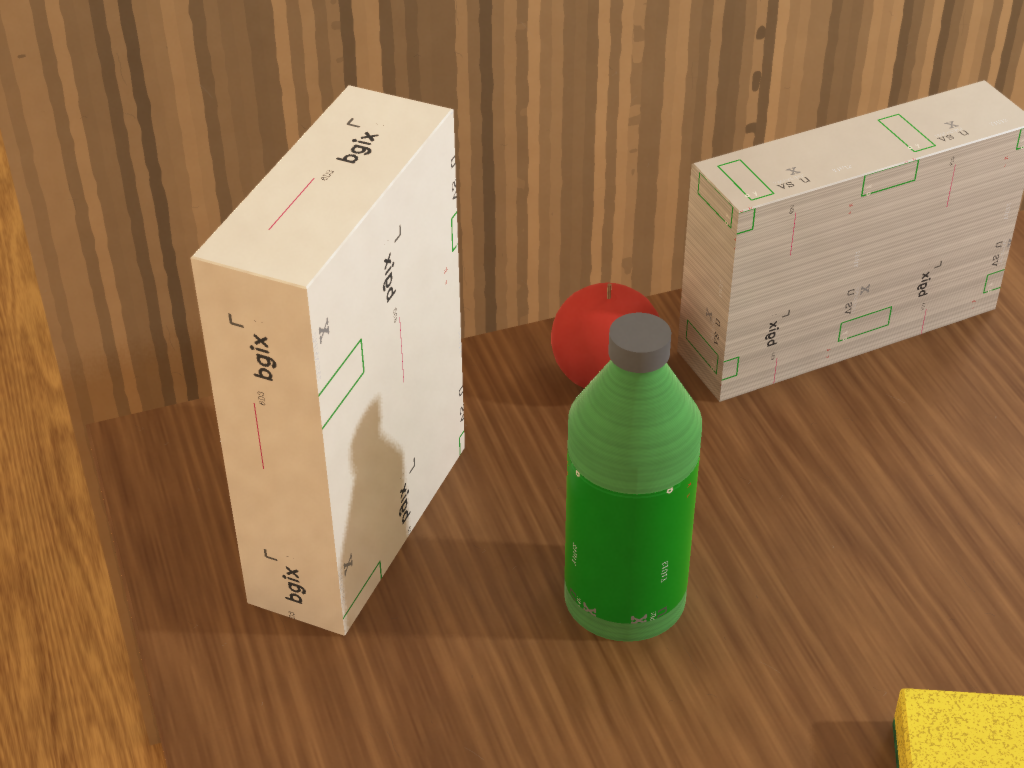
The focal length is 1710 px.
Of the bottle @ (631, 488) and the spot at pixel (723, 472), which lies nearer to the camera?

bottle @ (631, 488)

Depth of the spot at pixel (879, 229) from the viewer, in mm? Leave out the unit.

1037

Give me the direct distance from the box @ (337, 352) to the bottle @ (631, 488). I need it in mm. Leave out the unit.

161

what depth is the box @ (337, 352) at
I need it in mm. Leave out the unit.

823

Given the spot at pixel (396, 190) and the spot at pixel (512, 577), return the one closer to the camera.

spot at pixel (396, 190)

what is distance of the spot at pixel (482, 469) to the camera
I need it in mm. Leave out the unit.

1030

